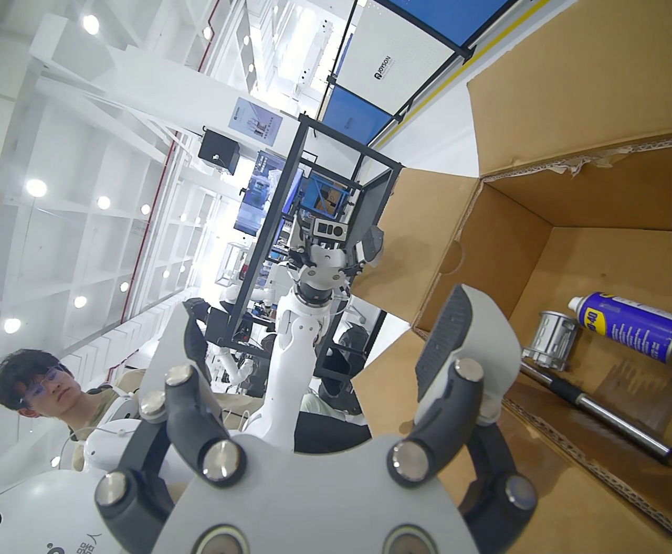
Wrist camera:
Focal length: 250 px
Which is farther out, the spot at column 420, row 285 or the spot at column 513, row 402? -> the spot at column 420, row 285
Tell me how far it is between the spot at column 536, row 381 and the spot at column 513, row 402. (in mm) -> about 148 mm
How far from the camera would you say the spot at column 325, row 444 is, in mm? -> about 926 mm
